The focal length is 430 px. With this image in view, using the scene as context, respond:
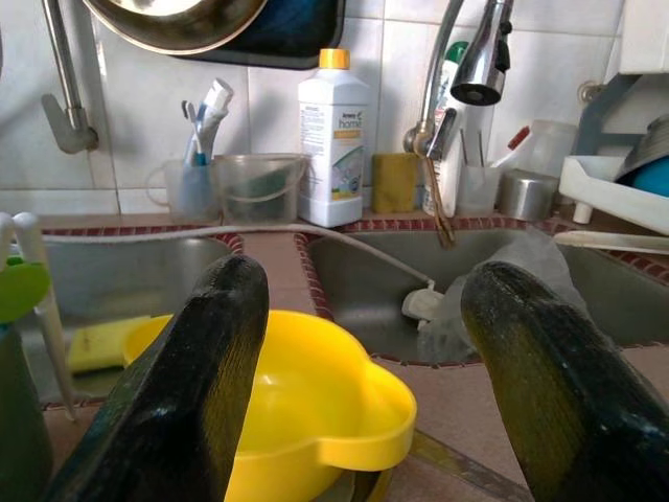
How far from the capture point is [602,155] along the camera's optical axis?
665 millimetres

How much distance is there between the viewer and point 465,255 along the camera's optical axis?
2.154ft

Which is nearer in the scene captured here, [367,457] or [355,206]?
[367,457]

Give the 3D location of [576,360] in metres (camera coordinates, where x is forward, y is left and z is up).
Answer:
(0.064, -0.037, -0.017)

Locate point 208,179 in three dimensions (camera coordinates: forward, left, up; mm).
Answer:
(565, 174, 94)

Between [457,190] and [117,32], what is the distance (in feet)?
1.664

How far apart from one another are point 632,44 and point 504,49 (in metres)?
0.253

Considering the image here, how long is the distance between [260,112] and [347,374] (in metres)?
0.484

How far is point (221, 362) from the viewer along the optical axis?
0.064 metres

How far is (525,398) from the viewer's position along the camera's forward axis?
2.95 inches

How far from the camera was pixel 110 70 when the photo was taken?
548 mm

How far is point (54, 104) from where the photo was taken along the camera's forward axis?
1.600ft

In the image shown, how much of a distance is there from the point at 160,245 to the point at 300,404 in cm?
39.6

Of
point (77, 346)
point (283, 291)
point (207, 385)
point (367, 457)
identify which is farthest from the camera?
point (77, 346)

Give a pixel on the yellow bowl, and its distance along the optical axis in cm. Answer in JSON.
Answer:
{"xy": [304, 409], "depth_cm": 22.2}

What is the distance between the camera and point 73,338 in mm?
542

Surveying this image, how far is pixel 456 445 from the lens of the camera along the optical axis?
0.231 m

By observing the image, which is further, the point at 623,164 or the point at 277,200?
the point at 623,164
